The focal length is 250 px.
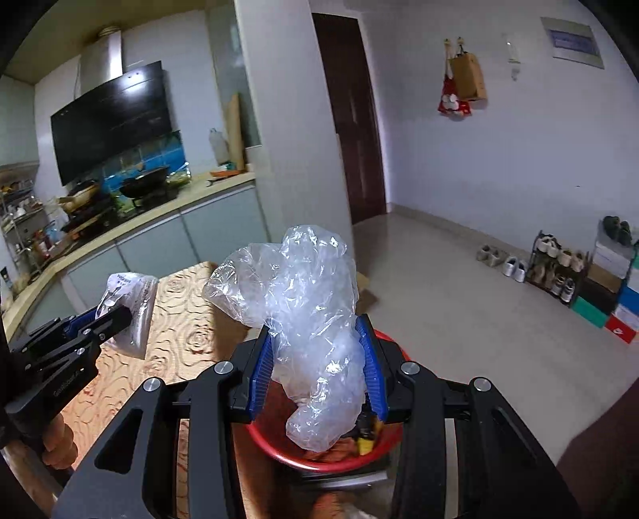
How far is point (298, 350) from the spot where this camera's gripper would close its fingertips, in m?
0.024

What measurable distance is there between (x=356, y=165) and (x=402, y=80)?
89.4cm

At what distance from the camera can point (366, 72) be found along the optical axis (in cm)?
168.2

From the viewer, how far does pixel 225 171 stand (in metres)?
1.081

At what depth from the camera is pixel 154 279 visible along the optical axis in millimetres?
173

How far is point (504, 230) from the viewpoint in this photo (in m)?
1.374

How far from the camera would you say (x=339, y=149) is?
95.3cm

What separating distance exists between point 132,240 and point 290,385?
3.789ft

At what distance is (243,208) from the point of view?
3.681 ft

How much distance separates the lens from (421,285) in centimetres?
135.9

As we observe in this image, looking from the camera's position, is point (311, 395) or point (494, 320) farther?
point (494, 320)

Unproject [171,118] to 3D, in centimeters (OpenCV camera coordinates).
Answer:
(-88.7, -87.6, 111.7)

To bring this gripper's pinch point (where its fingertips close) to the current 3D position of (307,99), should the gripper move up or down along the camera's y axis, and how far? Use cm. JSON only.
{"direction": "up", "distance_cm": 66.6}

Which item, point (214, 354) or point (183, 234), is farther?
point (183, 234)

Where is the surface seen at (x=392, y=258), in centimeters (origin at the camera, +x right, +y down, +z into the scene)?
(52.0, -2.7, 165.5)

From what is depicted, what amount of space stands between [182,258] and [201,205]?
0.267m

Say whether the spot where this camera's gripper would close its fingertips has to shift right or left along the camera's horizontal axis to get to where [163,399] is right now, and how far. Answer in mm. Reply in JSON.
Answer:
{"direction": "left", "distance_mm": 50}

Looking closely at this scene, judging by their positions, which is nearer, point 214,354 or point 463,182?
point 214,354

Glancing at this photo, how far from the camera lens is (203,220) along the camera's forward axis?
3.428 ft

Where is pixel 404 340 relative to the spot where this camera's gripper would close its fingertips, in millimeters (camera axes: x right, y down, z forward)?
(406, 327, 928)

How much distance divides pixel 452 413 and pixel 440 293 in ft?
4.513

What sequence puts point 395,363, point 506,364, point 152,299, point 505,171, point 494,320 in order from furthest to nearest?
1. point 505,171
2. point 494,320
3. point 506,364
4. point 152,299
5. point 395,363

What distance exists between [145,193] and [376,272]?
4.795 ft

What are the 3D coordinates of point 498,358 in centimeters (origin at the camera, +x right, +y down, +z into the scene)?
(80.4, 42.9, 81.3)

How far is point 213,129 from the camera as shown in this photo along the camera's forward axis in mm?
1325

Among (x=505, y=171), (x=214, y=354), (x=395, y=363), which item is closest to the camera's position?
(x=395, y=363)

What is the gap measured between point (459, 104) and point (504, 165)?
49.7 cm
